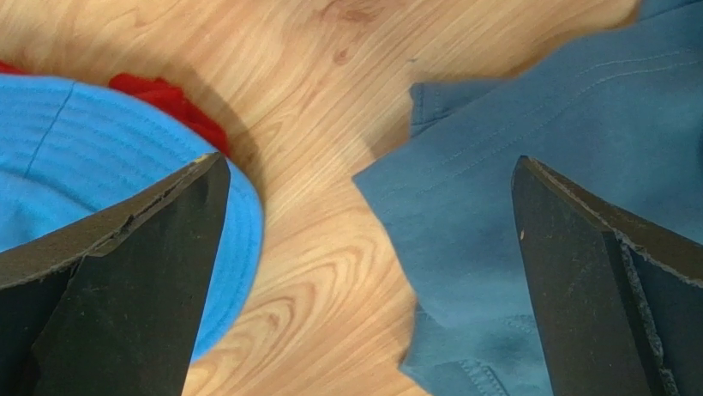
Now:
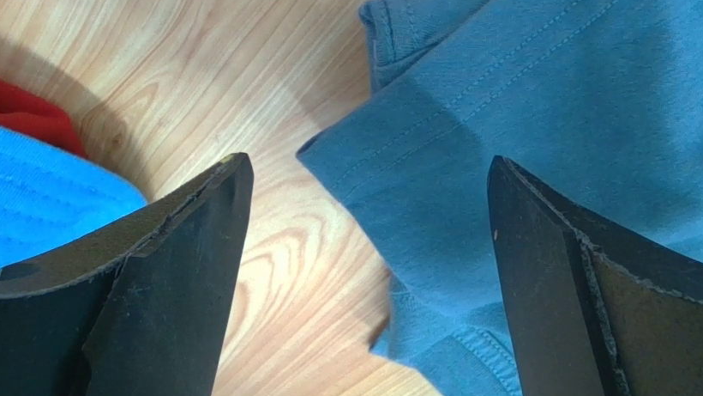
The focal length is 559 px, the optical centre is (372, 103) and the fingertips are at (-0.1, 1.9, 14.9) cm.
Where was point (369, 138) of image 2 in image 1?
[400, 173]
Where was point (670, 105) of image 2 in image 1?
[601, 175]
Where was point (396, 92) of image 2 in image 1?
[419, 143]
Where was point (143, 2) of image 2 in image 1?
[282, 69]
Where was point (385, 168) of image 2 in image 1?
[409, 199]
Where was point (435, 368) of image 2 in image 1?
[444, 392]
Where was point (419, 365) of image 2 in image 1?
[431, 386]
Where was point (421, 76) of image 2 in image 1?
[436, 135]
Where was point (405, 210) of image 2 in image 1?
[421, 233]
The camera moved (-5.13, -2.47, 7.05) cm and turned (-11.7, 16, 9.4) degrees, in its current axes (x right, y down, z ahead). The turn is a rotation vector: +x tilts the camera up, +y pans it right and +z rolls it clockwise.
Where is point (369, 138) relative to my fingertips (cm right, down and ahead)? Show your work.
In image 1: (400, 173)
Lens distortion: small
Without the rotation = (400, 173) rotated by (11.7, -16, -9.4) degrees = (244, 66)
Parallax in x = 244 - 369 = -125 px
Pixels from centre = 244 - 372 = -128 px
Depth = (focal length * move right - pixels from centre * move ahead) / parallax = (559 * (-5.13) - (-128) * 7.05) / (-125) = (-2867.67 - (-902.4)) / (-125) = -1965.27 / (-125) = 15.7 cm
Right of the camera = (x - centre x) * depth / focal length = (369 - 372) * 15.7 / 559 = -0.1 cm
Down from the camera = (y - centre y) * depth / focal length = (138 - 103) * 15.7 / 559 = 1.0 cm
From the fingertips = (right, down, depth) - fingertips = (-0.1, 1.0, 15.7) - (-0.1, 1.9, 14.9) = (0.0, -0.9, 0.8) cm
Between the fingers? maybe
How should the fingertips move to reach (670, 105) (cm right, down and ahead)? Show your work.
In image 1: (601, 175)
Lens distortion: small
Without the rotation = (601, 175) rotated by (11.7, -16, -9.4) degrees = (433, 36)
Parallax in x = 433 - 670 = -237 px
Pixels from centre = 433 - 372 = 61 px
Depth = (focal length * move right - pixels from centre * move ahead) / parallax = (559 * (-5.13) - 61 * 7.05) / (-237) = (-2867.67 - 430.05) / (-237) = -3297.72 / (-237) = 13.9 cm
Right of the camera = (x - centre x) * depth / focal length = (670 - 372) * 13.9 / 559 = 7.4 cm
Down from the camera = (y - centre y) * depth / focal length = (105 - 103) * 13.9 / 559 = 0.0 cm
From the fingertips = (right, down, depth) - fingertips = (7.4, 0.0, 13.9) - (-0.1, 1.9, 14.9) = (7.5, -1.9, -1.0) cm
Between the fingers? no
